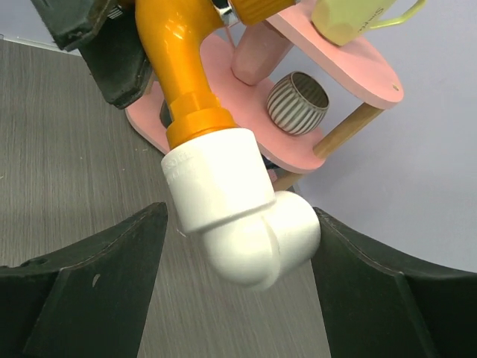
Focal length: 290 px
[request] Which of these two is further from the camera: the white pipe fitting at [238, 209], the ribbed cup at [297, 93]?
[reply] ribbed cup
